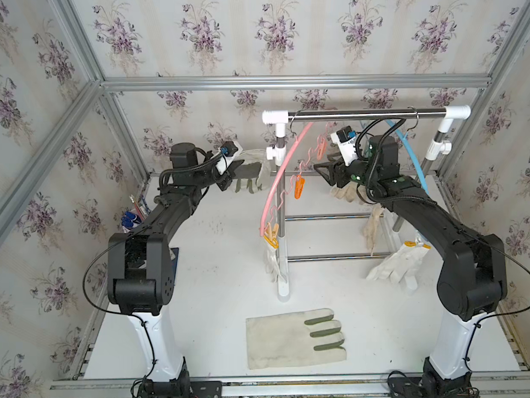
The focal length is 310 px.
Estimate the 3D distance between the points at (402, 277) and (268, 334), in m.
0.409
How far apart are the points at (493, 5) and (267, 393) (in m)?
1.159
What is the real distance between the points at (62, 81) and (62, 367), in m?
0.741
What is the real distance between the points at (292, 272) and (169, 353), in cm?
44.2
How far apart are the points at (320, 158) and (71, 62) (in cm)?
72.9
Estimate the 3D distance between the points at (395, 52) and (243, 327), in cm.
90.9
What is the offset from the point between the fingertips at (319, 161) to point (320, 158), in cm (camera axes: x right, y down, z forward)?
0.4, -1.1, 1.6
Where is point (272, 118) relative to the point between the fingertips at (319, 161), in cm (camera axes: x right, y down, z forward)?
-12.4, -5.8, -23.1
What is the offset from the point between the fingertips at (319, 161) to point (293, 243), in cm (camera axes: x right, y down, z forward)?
-7.2, 24.6, 12.3
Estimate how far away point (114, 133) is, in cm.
106.8
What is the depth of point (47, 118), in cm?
77.4
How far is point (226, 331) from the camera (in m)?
0.949
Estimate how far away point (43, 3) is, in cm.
75.7
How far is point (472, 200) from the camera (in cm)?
111.3
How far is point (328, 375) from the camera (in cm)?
78.4
